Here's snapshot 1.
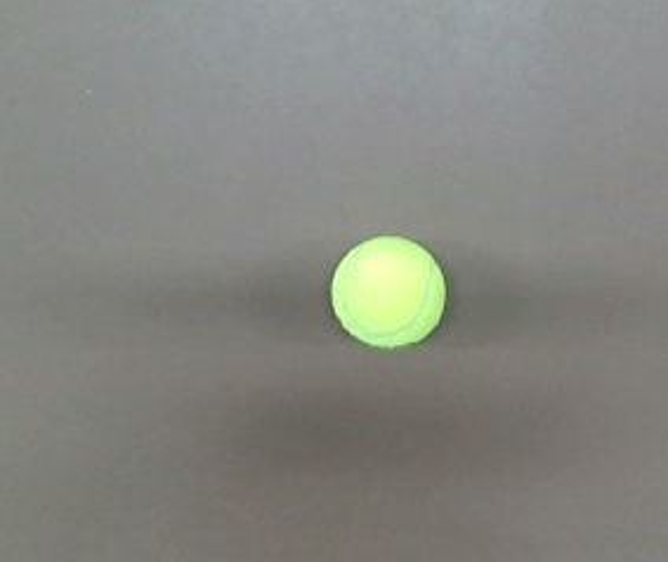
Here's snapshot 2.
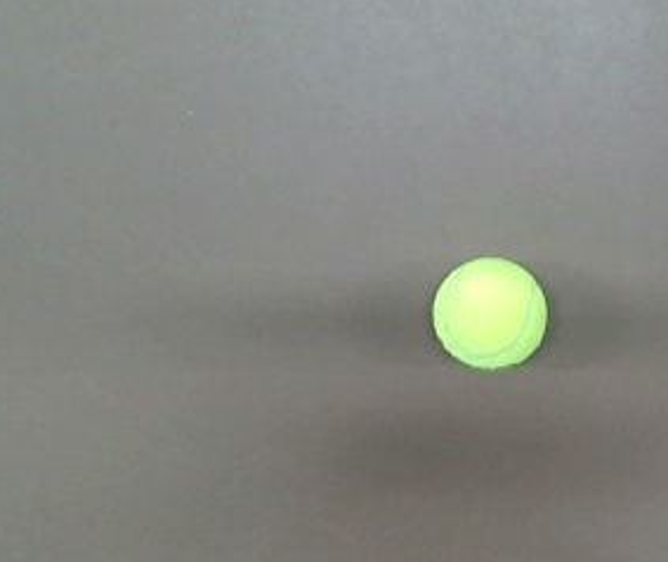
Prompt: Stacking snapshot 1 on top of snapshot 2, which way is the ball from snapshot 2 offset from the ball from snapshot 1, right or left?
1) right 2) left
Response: 1

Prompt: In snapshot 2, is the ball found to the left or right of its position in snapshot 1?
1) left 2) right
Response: 2

